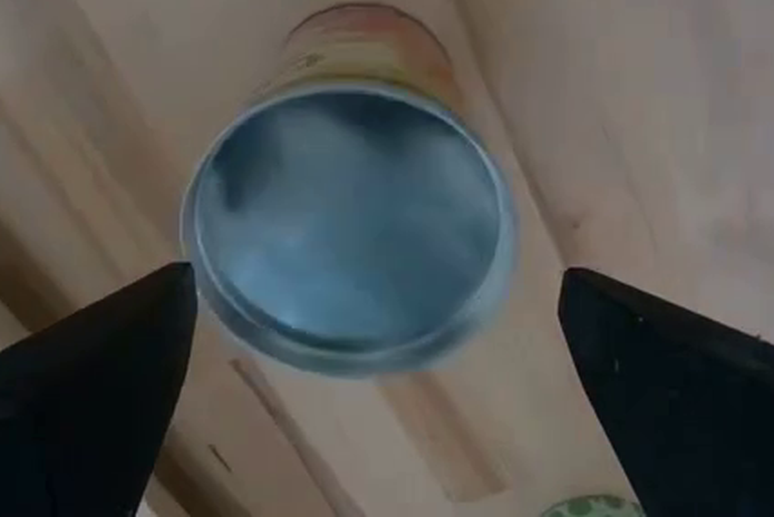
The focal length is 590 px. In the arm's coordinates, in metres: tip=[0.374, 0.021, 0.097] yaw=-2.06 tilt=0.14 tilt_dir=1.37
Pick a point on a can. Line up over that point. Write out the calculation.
Can: at (348, 216)
Going straight down, the gripper lands at: (410, 135)
Error right in the image ≈ -0.010 m
Error up in the image ≈ 0.013 m (measured in the arm's xy plane; from this camera angle, the point appears below the landing spot)
Image right, in the arm's axes = (cos(yaw), sin(yaw)) = (cos(-2.06), sin(-2.06)) = (-0.470, -0.883)
Image up, in the arm's axes = (-sin(yaw), cos(yaw)) = (0.883, -0.470)
Move = error right × image right + error up × image up = -0.010 × (-0.470, -0.883) + 0.013 × (0.883, -0.470) = (0.016, 0.003) m
Target = tip + move = (0.374, 0.021) + (0.016, 0.003) = (0.390, 0.024) m
Length of the move = √(0.016² + 0.003²) = 0.016 m
Lined up to begin with (within 0.02 m)? 0.016 < 0.02, so yes
